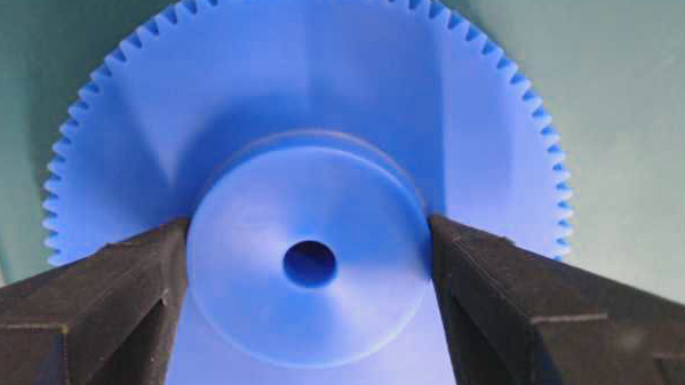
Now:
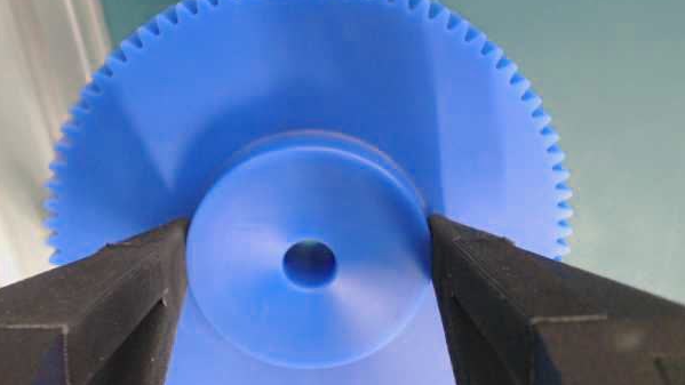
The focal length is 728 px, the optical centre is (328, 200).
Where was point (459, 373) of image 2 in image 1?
on the gripper
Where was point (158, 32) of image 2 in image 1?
moved
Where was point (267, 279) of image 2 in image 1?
moved
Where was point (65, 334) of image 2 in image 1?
on the gripper
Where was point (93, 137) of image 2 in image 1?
moved
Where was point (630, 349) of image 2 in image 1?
on the gripper
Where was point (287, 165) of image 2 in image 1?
moved
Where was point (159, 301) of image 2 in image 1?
on the gripper
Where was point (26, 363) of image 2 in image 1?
on the gripper
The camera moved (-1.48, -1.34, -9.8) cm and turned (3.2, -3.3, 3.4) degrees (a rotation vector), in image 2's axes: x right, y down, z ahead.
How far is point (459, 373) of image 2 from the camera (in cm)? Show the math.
Match in image 1: it moves with the camera, so can't triangulate
Depth by eye ≈ 14.0 cm
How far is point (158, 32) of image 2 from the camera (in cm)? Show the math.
Match in image 1: it moved, so can't triangulate
Depth by eye ≈ 15.8 cm
